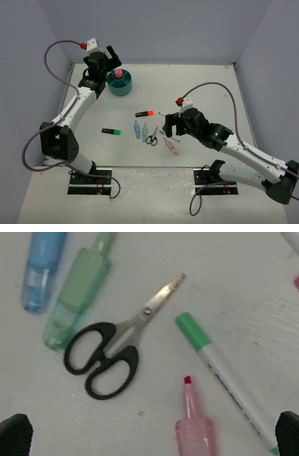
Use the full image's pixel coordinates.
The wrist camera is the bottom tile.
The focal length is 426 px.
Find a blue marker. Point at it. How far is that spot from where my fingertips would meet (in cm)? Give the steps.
Where the fingertips would meet: pixel (153, 412), depth ≈ 14.9 cm
Blue marker: pixel (47, 247), depth ≈ 33.6 cm
Forward = object depth - fingertip depth = 33.6 - 14.9 = 18.7 cm
Right of the fingertips ≈ -8.6 cm
Down from the fingertips ≈ -10.8 cm
Total distance = √(forward² + right² + down²) = √(18.7² + (-8.6)² + (-10.8)²) = 23.2 cm
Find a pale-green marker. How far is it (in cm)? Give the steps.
Position in the image: (82, 285)
Edge pixels: (66, 276), (98, 292)
Apparent span = √((98 - 66)² + (292 - 276)²) = 36 px
Physical span ≈ 2.8 cm
Depth = focal length × physical span / apparent span = 426 × 2.8 / 36 = 33.1 cm
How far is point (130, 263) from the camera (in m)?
0.332
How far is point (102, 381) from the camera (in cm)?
33.3
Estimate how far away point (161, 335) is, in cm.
32.4
